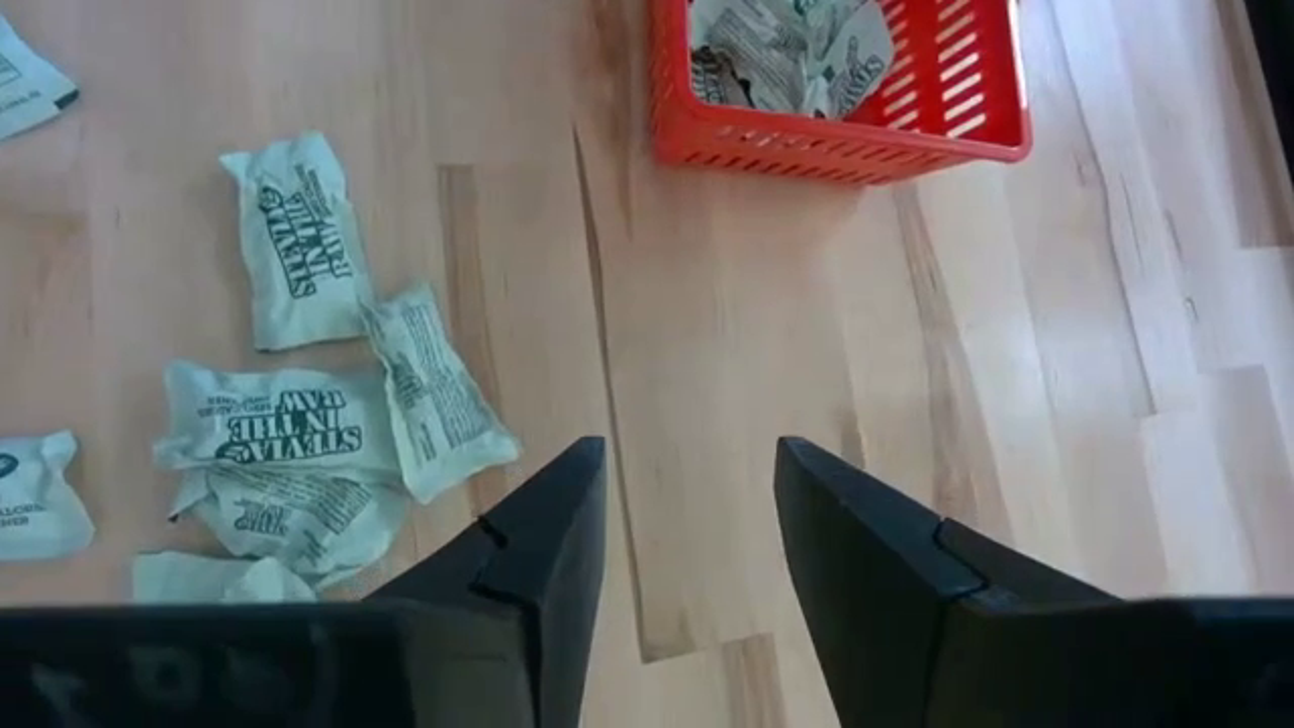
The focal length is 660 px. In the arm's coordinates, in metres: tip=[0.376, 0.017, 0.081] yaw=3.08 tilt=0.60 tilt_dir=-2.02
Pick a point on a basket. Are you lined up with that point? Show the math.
Basket: at (840, 132)
Going straight down, the gripper lands at: (600, 480)
Offset right in the image ~ 0.054 m
Offset up in the image ~ 0.092 m
Image right, in the arm's axes = (cos(yaw), sin(yaw)) = (cos(3.08), sin(3.08)) = (-0.998, 0.062)
Image up, in the arm's axes = (-sin(yaw), cos(yaw)) = (-0.062, -0.998)
Move = offset right * image right + offset up * image up = 0.054 * (-0.998, 0.062) + 0.092 * (-0.062, -0.998) = (-0.060, -0.088) m
Goal = tip + move = (0.376, 0.017) + (-0.060, -0.088) = (0.316, -0.071) m
Length of the move = sqrt((-0.060)**2 + (-0.088)**2) = 0.107 m
Lined up (within 0.02 m)? 0.107 >= 0.02, so no
